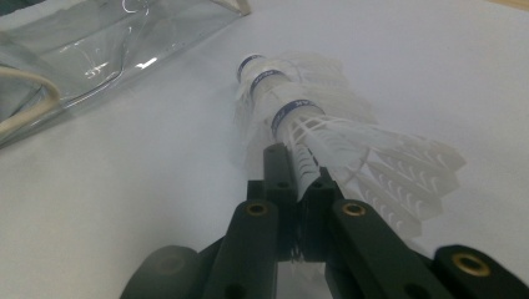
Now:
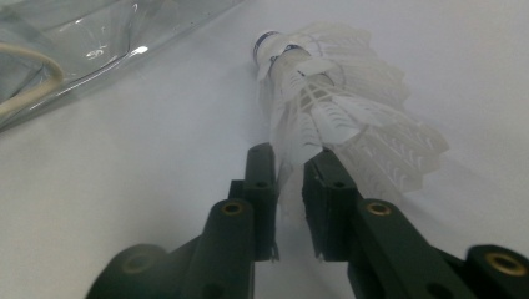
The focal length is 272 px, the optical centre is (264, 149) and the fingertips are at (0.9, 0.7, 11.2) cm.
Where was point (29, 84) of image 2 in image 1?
[28, 103]
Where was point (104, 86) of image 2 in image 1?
[98, 105]
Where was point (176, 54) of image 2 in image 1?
[167, 74]
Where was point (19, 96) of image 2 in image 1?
[19, 115]
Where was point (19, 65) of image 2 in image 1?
[19, 85]
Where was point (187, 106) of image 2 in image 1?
[175, 124]
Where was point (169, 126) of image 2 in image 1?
[157, 143]
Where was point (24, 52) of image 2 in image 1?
[23, 75]
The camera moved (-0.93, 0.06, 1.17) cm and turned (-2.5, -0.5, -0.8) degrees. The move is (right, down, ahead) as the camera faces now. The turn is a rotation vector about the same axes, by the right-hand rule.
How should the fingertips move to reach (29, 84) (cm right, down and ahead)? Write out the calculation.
Same point in image 1: (28, 103)
Lens distortion: small
Corrected for the turn = (28, 103) rotated by (2.5, 0.5, 0.8) degrees = (31, 88)
Shift in y = 88 − 84 = 4 px, too small to triangulate
Depth ≈ 19.6 cm
Right of the camera ≈ -17.1 cm
Down from the camera ≈ -4.7 cm
From the fingertips = (right, down, depth) − fingertips = (-17.1, -4.7, 19.6) − (0.9, 0.7, 11.2) = (-18.0, -5.4, 8.4) cm
Between the fingers? no
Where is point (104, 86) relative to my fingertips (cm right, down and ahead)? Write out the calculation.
Same point in image 1: (98, 105)
Lens distortion: small
Corrected for the turn = (98, 105) rotated by (2.5, 0.5, 0.8) degrees = (101, 91)
Shift in y = 91 − 86 = 5 px, too small to triangulate
Depth ≈ 19.8 cm
Right of the camera = (x − centre x) × depth ÷ focal length = (104 − 264) × 19.8 ÷ 272 = -11.6 cm
Down from the camera = (y − centre y) × depth ÷ focal length = (86 − 149) × 19.8 ÷ 272 = -4.6 cm
From the fingertips = (right, down, depth) − fingertips = (-11.6, -4.6, 19.8) − (0.9, 0.7, 11.2) = (-12.5, -5.3, 8.6) cm
Between the fingers? no
